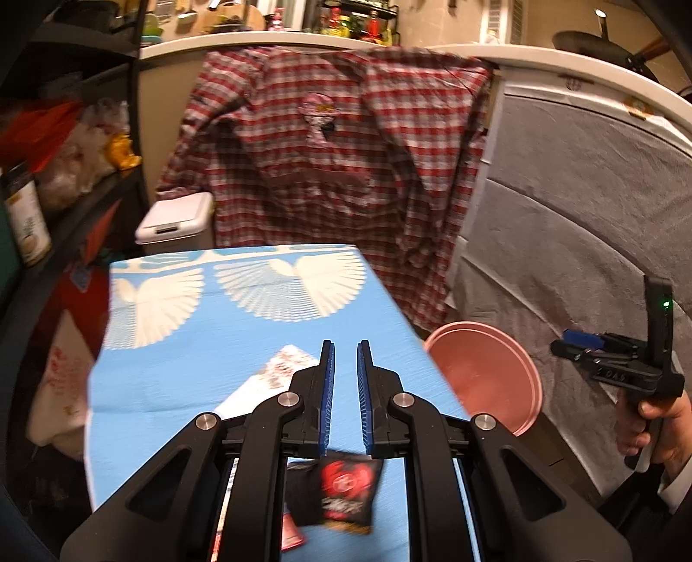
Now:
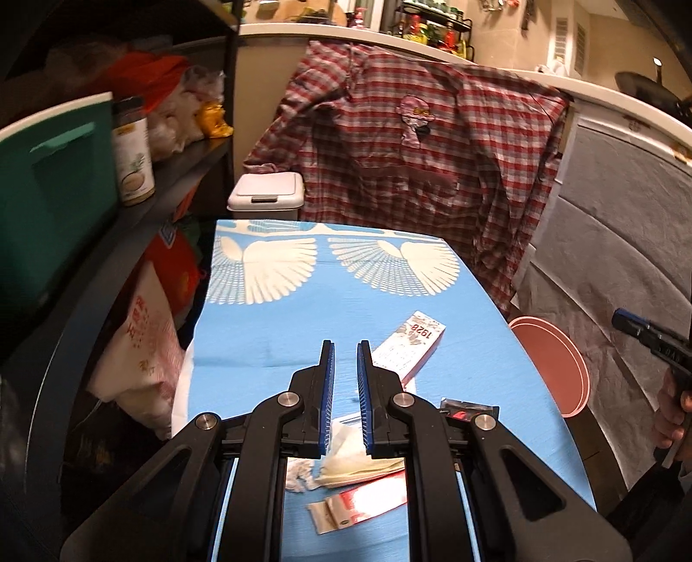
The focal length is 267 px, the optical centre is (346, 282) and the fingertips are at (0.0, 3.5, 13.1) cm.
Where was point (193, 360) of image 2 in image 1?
[92, 407]
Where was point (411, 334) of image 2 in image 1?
[271, 376]
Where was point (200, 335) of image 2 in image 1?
[96, 383]
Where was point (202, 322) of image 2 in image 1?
[98, 370]
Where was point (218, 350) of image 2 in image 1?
[109, 397]
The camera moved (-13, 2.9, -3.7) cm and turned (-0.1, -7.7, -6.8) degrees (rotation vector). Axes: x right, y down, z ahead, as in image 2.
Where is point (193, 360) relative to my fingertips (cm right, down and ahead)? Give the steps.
Same point in image 1: (92, 407)
Lens distortion: too large to triangulate
Depth by eye ≈ 26.5 cm
Right of the camera ≈ -17.8 cm
Down from the camera ≈ 9.2 cm
Offset = (right, down, depth) - fingertips = (-17.8, 9.2, 26.5) - (0.0, 3.5, 13.1) = (-17.8, 5.7, 13.4) cm
Would closing now pinch that exact spot? no
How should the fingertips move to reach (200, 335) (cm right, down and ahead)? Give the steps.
Same point in image 1: (96, 383)
Lens distortion: too large to triangulate
Depth by eye ≈ 28.6 cm
Right of the camera ≈ -17.9 cm
Down from the camera ≈ 6.6 cm
Offset = (right, down, depth) - fingertips = (-17.9, 6.6, 28.6) - (0.0, 3.5, 13.1) = (-17.9, 3.1, 15.5) cm
Would closing now pinch that exact spot? no
